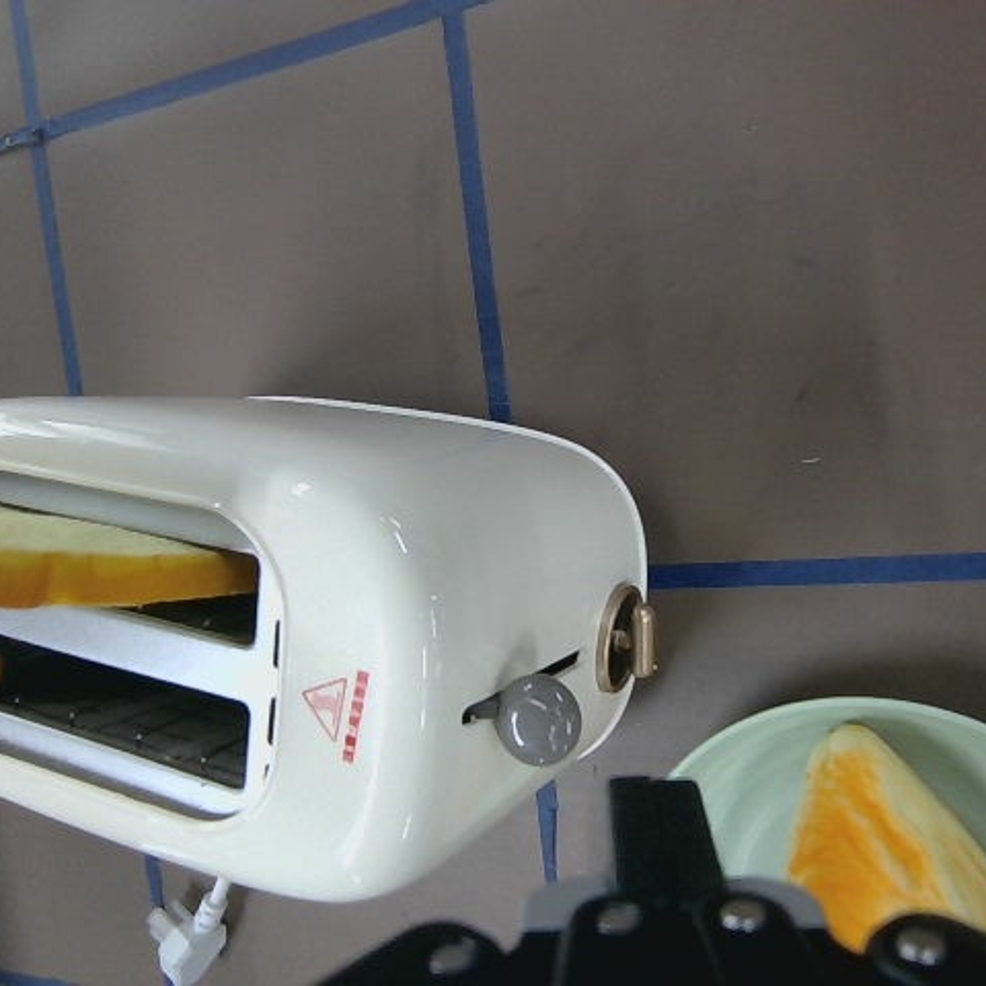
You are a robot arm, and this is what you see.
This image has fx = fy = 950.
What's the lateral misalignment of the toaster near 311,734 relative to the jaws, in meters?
Should be 0.083 meters left.
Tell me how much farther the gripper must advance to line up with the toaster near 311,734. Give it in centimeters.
I'd say 8.7 centimeters.
